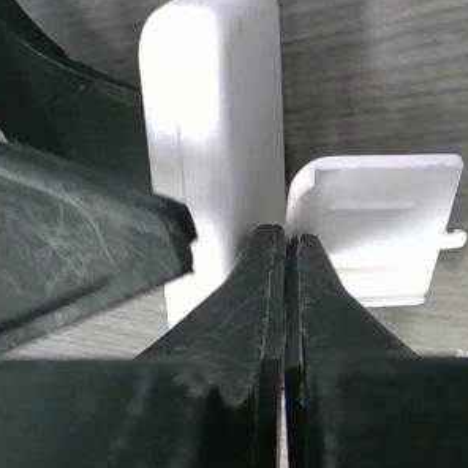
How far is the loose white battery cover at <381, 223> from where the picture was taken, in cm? 14.2
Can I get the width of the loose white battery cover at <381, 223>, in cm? 3.5
